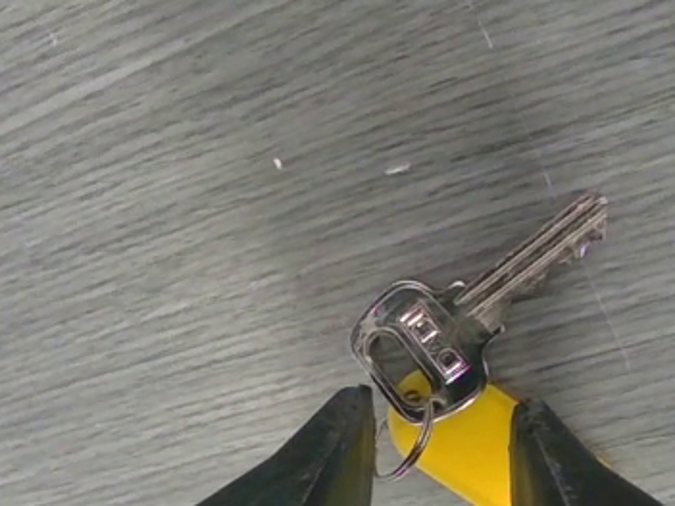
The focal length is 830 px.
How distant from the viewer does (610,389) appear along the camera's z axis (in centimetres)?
14.3

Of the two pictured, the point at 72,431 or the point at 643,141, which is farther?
the point at 72,431

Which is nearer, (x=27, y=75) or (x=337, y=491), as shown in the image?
(x=337, y=491)

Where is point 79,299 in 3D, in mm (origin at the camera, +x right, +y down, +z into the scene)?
(-50, 9, 172)

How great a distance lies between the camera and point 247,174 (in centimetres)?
15.5

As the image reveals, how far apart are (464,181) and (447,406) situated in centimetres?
4.2

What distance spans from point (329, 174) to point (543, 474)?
0.07 meters

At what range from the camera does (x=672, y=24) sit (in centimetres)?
12.6

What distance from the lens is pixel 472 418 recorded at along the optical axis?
0.15m

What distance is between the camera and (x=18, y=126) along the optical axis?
6.55 inches

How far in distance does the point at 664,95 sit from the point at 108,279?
10.8 cm

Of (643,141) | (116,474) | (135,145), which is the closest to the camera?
(643,141)

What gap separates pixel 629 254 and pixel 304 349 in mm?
63

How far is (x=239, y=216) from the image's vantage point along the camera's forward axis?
0.16 m

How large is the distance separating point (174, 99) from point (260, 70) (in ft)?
0.06

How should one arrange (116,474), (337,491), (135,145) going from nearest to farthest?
(337,491) → (135,145) → (116,474)

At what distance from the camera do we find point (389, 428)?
16.0cm

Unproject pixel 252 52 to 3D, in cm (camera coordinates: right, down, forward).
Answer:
(-1.4, -3.4, 14.9)

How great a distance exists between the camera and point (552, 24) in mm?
132

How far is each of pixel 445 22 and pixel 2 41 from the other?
0.08 metres

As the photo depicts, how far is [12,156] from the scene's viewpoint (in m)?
0.17

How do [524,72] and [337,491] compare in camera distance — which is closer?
[337,491]

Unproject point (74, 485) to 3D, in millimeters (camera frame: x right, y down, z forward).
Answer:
(-56, 50, 185)
